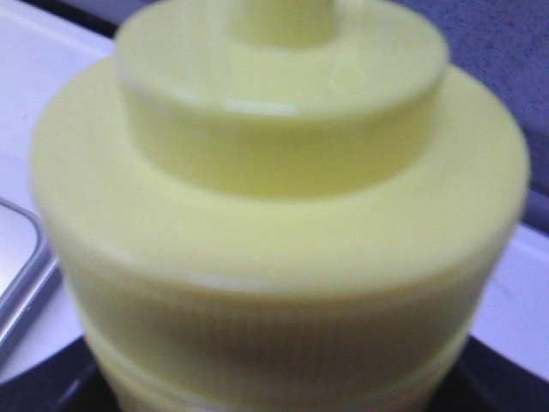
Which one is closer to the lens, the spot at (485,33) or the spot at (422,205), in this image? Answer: That would be the spot at (422,205).
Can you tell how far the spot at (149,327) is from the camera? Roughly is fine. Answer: Roughly 124 mm.
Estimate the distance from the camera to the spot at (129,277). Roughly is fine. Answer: The camera is 160 mm from the spot at (129,277).
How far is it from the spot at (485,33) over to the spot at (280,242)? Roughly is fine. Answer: The distance is about 256 mm.
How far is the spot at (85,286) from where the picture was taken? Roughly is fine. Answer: Approximately 151 mm.
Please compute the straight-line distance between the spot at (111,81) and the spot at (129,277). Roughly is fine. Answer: Around 103 mm.
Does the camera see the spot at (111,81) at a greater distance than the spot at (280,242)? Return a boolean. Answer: True
